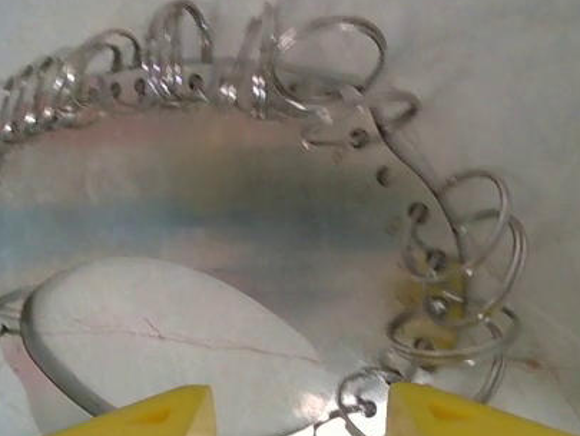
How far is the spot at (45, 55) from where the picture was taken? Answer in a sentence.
In this image, the depth of the spot at (45, 55) is roughly 17.2 centimeters.
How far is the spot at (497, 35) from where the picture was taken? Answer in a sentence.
In this image, the depth of the spot at (497, 35) is roughly 9.9 centimeters.
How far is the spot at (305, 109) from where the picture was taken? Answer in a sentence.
In this image, the depth of the spot at (305, 109) is roughly 12.1 centimeters.
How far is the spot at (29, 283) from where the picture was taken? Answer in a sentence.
In this image, the depth of the spot at (29, 283) is roughly 18.5 centimeters.
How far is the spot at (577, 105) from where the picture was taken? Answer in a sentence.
In this image, the depth of the spot at (577, 105) is roughly 9.3 centimeters.
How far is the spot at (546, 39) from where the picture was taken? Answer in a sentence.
In this image, the depth of the spot at (546, 39) is roughly 9.5 centimeters.
